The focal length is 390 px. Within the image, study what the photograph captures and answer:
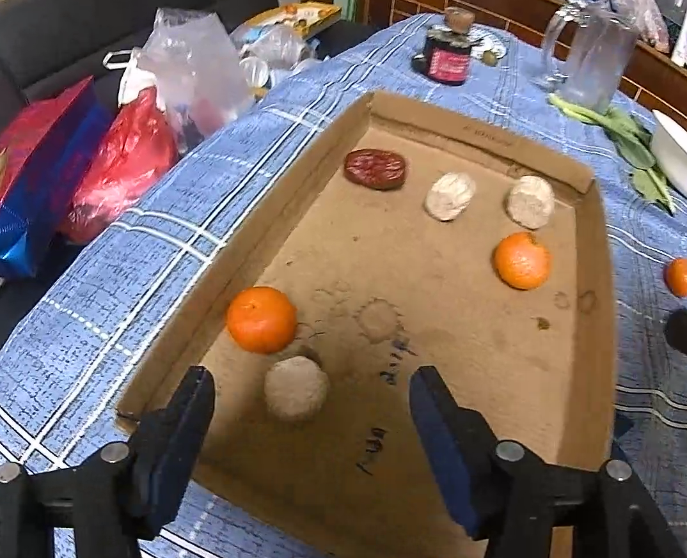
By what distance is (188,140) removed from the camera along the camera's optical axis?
0.667 meters

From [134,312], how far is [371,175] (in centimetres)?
17.3

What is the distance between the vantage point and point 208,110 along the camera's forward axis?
0.649 metres

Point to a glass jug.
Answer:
(593, 57)

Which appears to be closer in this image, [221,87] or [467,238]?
[467,238]

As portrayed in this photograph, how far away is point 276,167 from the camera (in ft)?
0.889

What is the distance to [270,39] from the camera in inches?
32.47

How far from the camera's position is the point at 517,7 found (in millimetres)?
765

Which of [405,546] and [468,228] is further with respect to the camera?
[468,228]

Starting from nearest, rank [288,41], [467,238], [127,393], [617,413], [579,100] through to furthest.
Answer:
[127,393]
[617,413]
[467,238]
[579,100]
[288,41]

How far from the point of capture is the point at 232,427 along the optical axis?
168 millimetres

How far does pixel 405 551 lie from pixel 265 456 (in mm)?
78

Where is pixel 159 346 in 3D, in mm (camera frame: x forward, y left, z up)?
(153, 78, -30)

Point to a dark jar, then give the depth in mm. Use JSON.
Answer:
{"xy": [450, 57], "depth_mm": 374}

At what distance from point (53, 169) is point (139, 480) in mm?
604

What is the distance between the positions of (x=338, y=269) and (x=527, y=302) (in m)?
0.120

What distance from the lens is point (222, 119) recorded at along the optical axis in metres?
0.676

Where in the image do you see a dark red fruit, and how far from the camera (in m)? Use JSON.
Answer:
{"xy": [376, 169], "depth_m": 0.257}

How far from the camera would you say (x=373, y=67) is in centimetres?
38.6

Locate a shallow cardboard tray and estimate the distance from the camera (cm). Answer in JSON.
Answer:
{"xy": [600, 287], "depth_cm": 21.1}

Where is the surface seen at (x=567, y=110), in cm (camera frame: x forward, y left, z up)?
(40.3, -28.6, 20.8)
